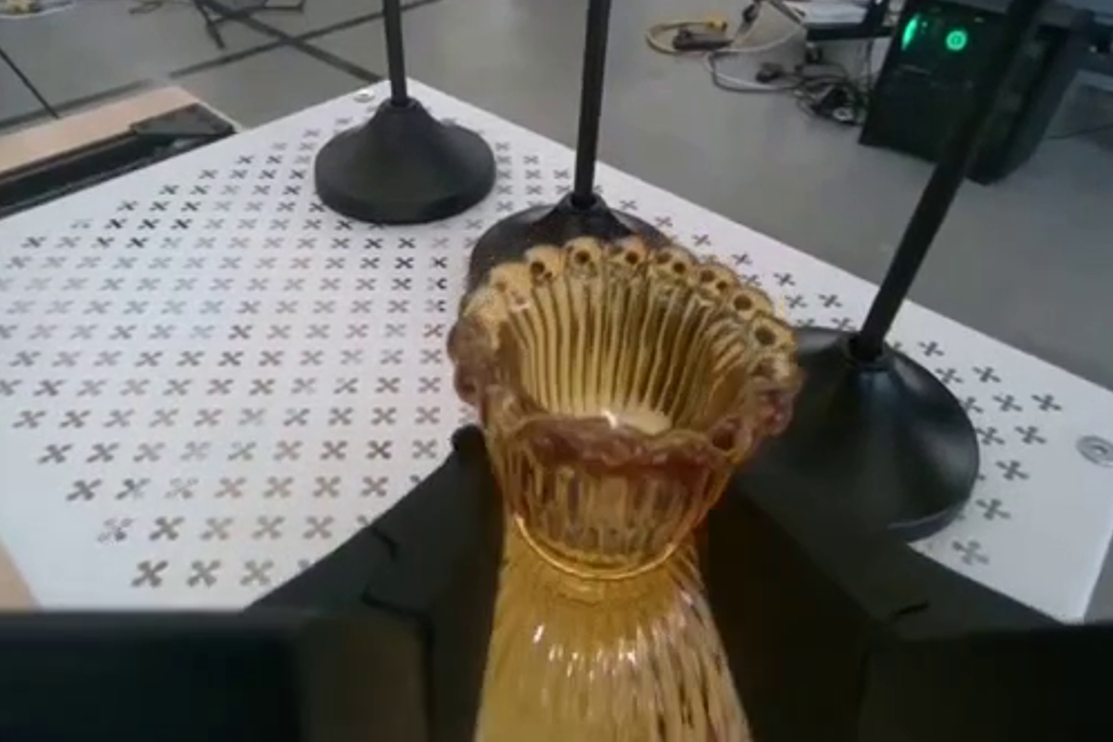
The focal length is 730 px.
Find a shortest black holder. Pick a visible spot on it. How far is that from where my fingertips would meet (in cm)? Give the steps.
Where the fingertips would meet: pixel (603, 470), depth ≈ 10.9 cm
Shortest black holder: pixel (407, 164), depth ≈ 25.3 cm
Forward = object depth − fingertip depth = 25.3 − 10.9 = 14.4 cm
Right of the fingertips ≈ -5.4 cm
Down from the fingertips ≈ -8.2 cm
Straight-line distance = √(forward² + right² + down²) = √(14.4² + (-5.4)² + (-8.2)²) = 17.4 cm
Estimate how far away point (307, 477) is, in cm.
17.2
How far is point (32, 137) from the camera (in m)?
0.60
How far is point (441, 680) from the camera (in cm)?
6.6
